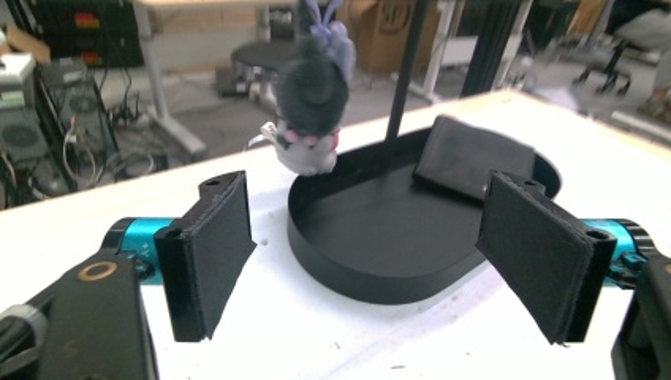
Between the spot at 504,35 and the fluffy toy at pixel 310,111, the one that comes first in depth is the fluffy toy at pixel 310,111.
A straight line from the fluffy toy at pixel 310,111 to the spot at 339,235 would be 105 mm long.
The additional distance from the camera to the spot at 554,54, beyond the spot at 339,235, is 3208 mm.
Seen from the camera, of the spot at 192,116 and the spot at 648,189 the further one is the spot at 192,116.
